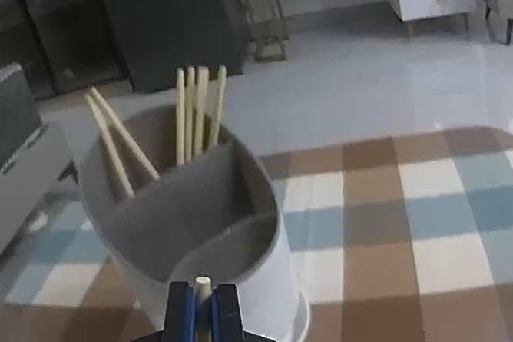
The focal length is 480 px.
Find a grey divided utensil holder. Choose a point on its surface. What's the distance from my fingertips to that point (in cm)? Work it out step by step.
Where the fingertips would meet: pixel (207, 306), depth ≈ 12.9 cm
Grey divided utensil holder: pixel (210, 218), depth ≈ 32.7 cm
Ahead = object depth − fingertip depth = 32.7 − 12.9 = 19.8 cm
Right of the fingertips ≈ 0.4 cm
Down from the fingertips ≈ -0.7 cm
Straight-line distance = √(ahead² + right² + down²) = √(19.8² + 0.4² + (-0.7)²) = 19.8 cm
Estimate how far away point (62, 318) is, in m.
0.437
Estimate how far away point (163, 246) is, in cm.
31.2
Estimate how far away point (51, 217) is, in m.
1.359
